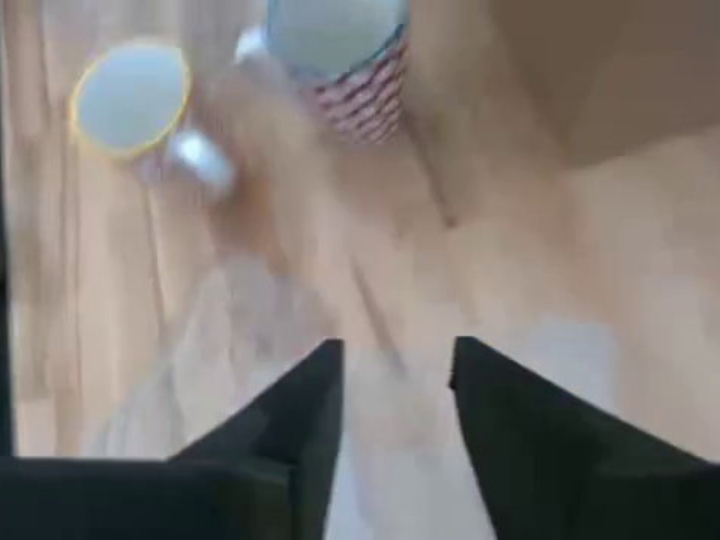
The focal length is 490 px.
### When you look at this photo, can you tell me which of the two, the surface at [287, 162] or the surface at [663, 203], is positioned farther away from the camera that took it? Answer in a sentence.
It's the surface at [287, 162].

### When you look at this photo, can you tell me which of the two, the surface at [518, 420] or the surface at [6, 282], is positioned farther away from the camera that took it? Answer in a sentence.
It's the surface at [6, 282].

### From the camera, how far is the surface at [111, 54]? Tell me briefly.
About 32.1 centimeters.

### At what distance from the camera does the surface at [717, 204] appear? Answer in a sentence.
The surface at [717, 204] sits about 31.3 centimeters away.

### Please estimate how far the surface at [111, 54] lies from the surface at [6, 282]. Tell me briefly.
Roughly 22.3 centimeters in a straight line.

